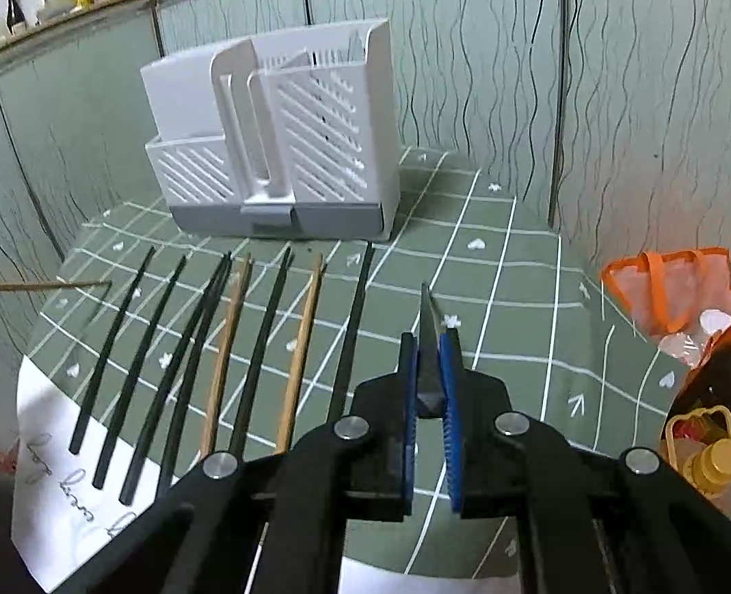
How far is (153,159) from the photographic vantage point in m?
0.366

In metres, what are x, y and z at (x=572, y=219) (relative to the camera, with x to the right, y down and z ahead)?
(0.366, -0.133, 0.673)

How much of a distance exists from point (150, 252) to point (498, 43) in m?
0.568

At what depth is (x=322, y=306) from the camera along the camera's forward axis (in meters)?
0.323

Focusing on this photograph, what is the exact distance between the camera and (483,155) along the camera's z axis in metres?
0.684

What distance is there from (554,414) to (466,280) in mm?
131

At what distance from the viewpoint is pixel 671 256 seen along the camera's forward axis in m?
0.531

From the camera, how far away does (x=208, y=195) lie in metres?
0.382

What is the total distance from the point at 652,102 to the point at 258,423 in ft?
2.150

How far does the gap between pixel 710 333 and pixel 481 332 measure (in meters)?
0.466

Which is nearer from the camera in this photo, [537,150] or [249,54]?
[249,54]

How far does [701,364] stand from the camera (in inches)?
16.91

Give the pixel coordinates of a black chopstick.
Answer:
(427, 328)

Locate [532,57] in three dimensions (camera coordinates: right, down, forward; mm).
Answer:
(248, -364, 529)

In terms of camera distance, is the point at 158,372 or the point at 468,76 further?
the point at 468,76

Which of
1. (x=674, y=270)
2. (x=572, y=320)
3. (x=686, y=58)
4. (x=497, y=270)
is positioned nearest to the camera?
(x=572, y=320)

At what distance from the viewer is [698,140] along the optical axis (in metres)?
0.472

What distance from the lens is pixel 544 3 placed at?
0.461 m
